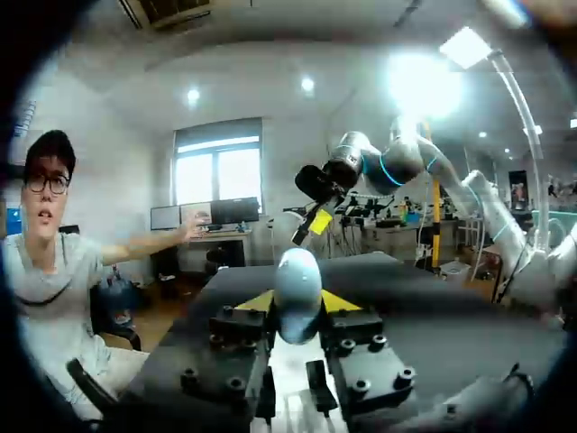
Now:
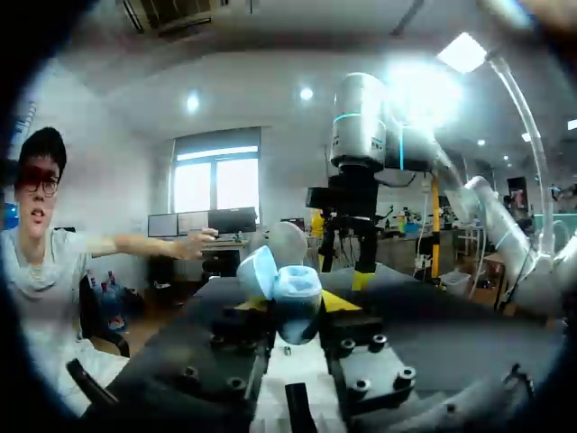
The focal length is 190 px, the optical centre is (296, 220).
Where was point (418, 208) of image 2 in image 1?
[419, 198]
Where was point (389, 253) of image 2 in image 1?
[391, 241]
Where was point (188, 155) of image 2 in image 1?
[189, 147]
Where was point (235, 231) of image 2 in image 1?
[238, 221]
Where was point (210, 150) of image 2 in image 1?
[211, 141]
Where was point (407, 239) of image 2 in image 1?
[408, 228]
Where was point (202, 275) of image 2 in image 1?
[206, 266]
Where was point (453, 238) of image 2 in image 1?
[453, 229]
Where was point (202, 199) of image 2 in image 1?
[204, 190]
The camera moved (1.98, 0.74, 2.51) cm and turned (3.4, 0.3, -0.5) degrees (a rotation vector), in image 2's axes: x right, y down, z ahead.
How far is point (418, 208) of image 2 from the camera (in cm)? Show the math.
Match in image 1: (419, 198)
Lens distortion: too large to triangulate
Estimated depth: about 284.5 cm
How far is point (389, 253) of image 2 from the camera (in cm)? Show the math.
Match in image 1: (391, 241)
Lens distortion: too large to triangulate
Estimated depth: about 142.4 cm
